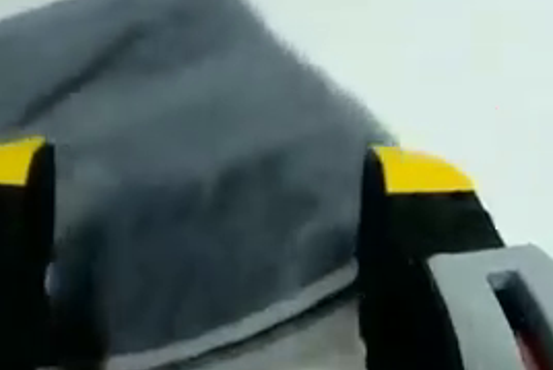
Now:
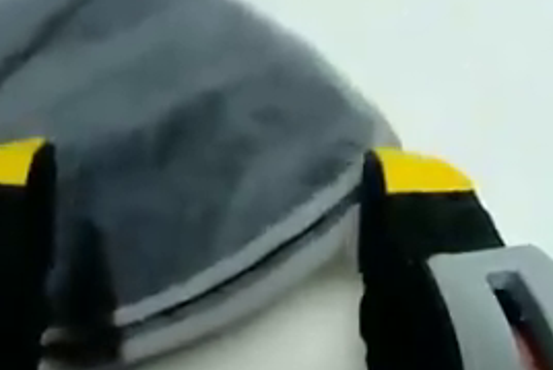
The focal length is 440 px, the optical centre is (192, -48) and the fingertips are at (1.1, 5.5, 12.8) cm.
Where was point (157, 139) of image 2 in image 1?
[215, 194]
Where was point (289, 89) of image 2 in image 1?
[342, 149]
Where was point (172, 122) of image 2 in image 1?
[228, 178]
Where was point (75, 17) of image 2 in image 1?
[127, 51]
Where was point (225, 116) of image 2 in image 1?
[280, 170]
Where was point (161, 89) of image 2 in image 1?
[217, 137]
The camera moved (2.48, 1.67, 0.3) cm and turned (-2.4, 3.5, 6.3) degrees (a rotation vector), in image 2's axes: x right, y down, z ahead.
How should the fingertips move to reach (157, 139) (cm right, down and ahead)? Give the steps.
Same point in image 1: (215, 194)
Lens distortion: too large to triangulate
Depth ≈ 17.9 cm
Right of the camera ≈ -1.5 cm
Down from the camera ≈ 8.1 cm
From the fingertips = (right, down, depth) - fingertips = (-1.5, 8.1, 17.9) - (1.1, 5.5, 12.8) = (-2.6, 2.6, 5.1) cm
Between the fingers? no
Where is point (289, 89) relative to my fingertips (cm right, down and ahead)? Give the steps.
Same point in image 1: (342, 149)
Lens distortion: too large to triangulate
Depth ≈ 18.1 cm
Right of the camera ≈ 4.2 cm
Down from the camera ≈ 6.0 cm
From the fingertips = (right, down, depth) - fingertips = (4.2, 6.0, 18.1) - (1.1, 5.5, 12.8) = (3.1, 0.5, 5.3) cm
Between the fingers? no
